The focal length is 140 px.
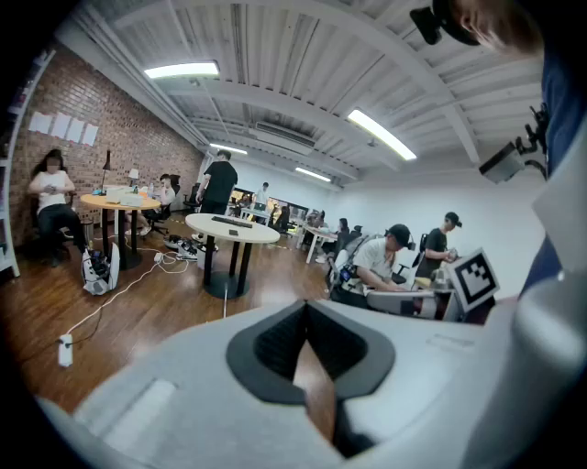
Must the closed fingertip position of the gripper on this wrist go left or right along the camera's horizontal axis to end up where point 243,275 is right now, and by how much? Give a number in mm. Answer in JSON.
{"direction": "left", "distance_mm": 564}

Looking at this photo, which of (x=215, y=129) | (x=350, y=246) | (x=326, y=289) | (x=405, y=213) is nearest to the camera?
(x=350, y=246)

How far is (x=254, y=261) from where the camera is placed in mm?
2290

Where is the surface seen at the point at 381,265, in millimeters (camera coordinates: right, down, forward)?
(680, 277, 1026)

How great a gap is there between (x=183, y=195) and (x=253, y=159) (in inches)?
100.34

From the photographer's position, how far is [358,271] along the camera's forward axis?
3.394 feet

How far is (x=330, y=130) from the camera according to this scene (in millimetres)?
2002

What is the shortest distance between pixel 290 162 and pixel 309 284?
4128 mm

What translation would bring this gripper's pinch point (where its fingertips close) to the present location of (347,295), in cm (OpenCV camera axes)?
(40.0, 47.9, 95.2)

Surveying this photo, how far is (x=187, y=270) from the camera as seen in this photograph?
137.5cm

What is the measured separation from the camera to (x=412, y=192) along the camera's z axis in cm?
228.3

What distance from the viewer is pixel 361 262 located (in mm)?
1040

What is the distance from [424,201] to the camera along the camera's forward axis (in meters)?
2.02

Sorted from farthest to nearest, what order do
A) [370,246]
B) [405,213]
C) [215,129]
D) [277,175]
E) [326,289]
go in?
1. [277,175]
2. [215,129]
3. [405,213]
4. [326,289]
5. [370,246]

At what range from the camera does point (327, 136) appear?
2.74 metres

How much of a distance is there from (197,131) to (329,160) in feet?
12.02

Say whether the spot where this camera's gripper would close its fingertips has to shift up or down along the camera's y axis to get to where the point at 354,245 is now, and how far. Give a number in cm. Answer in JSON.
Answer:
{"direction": "down", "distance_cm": 8.3}

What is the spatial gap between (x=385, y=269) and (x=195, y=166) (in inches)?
220.60

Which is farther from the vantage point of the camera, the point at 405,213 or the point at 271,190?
the point at 271,190

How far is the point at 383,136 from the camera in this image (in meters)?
1.38

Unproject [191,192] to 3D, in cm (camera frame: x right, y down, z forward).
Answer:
(-366.4, -133.5, 400.9)

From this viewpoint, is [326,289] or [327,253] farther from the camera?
[327,253]

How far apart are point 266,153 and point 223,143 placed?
1.53 m

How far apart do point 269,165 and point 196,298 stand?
174.92 inches

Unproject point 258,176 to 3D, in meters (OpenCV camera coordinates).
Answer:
(-1.405, -1.959, 4.633)

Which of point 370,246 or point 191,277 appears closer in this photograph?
point 370,246

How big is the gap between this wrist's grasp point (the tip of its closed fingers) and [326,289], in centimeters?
219.8
